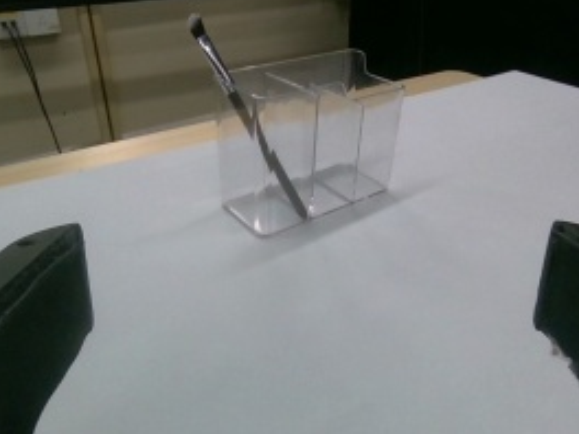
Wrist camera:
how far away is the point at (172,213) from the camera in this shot 35 centimeters
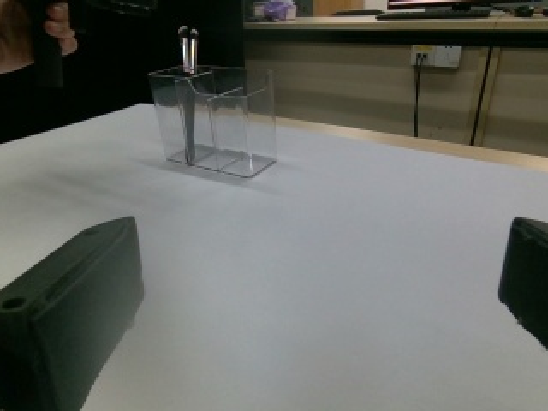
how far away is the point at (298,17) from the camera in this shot 183 centimeters
